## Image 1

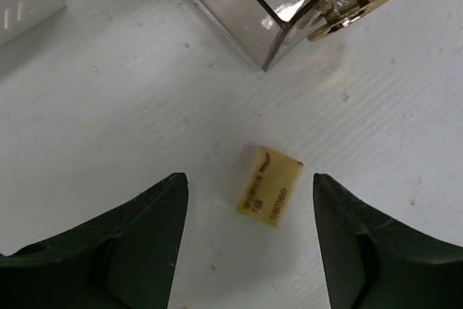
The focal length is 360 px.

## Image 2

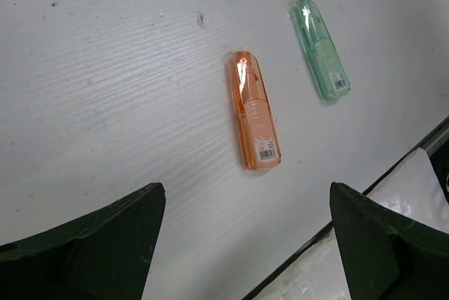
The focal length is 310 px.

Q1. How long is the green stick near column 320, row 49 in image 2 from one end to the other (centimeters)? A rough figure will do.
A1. approximately 9 cm

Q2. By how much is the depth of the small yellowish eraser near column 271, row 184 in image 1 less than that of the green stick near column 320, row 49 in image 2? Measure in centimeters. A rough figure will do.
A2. 9 cm

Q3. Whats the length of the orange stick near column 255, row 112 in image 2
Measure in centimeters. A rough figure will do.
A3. approximately 8 cm

